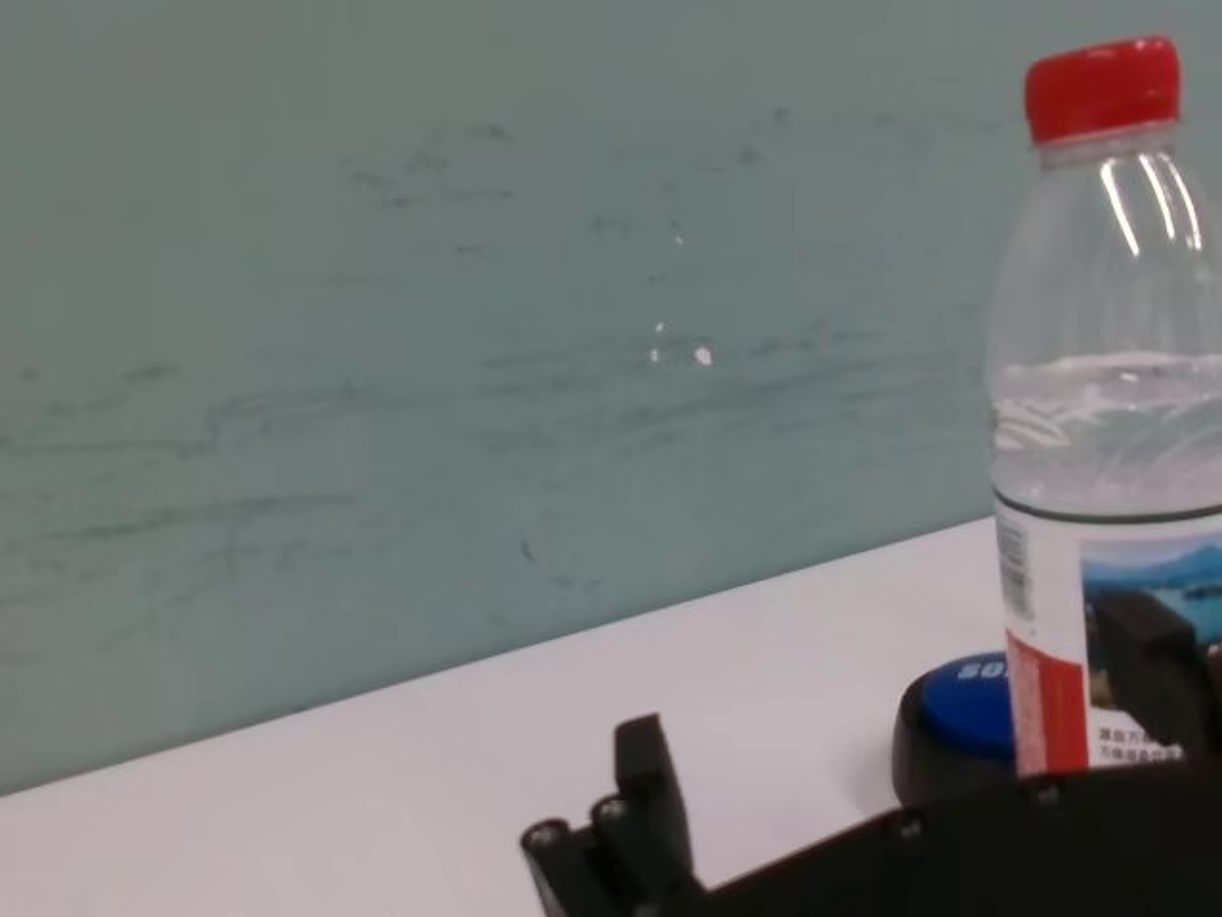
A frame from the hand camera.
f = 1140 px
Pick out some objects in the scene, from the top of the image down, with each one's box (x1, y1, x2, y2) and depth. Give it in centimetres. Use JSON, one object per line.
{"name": "clear plastic water bottle", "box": [987, 36, 1222, 774], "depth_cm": 25.3}
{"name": "blue and black button", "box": [892, 653, 1016, 804], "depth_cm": 35.6}

